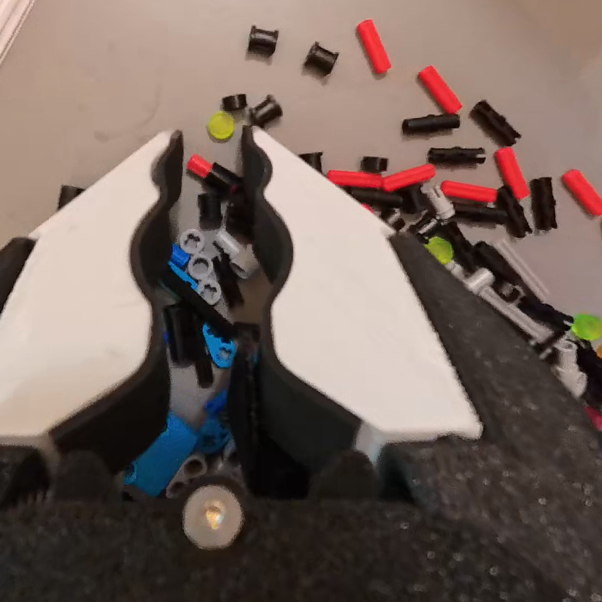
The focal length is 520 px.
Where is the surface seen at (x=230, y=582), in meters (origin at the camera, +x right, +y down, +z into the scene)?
(-0.007, 0.024, 0.053)

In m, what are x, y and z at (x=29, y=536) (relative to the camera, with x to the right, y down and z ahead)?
(-0.027, 0.022, 0.053)

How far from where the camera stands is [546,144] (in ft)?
0.55

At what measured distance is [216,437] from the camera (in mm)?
166

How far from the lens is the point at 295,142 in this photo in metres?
0.15

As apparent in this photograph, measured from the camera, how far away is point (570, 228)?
175mm

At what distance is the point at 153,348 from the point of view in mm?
74

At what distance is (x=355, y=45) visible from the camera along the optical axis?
14.8cm

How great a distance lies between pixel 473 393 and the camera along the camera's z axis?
0.249ft

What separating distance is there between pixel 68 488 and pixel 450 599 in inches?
1.53

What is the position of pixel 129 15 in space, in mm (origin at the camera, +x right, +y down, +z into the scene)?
(-50, -84, 132)

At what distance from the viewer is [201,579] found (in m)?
0.05

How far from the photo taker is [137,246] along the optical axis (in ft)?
0.29
